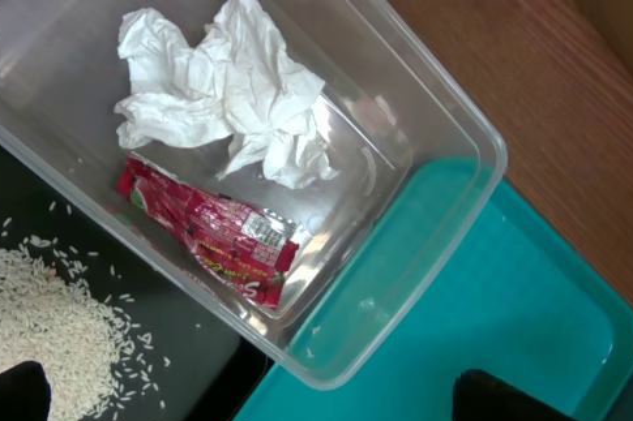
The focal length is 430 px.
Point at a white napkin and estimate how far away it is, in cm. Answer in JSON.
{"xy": [223, 89], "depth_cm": 26.2}
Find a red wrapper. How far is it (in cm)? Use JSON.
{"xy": [235, 239], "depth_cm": 30.5}
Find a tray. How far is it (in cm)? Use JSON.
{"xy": [520, 317], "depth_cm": 38.6}
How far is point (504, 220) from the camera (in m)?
0.37
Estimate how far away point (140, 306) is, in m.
0.31
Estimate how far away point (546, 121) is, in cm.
38.5
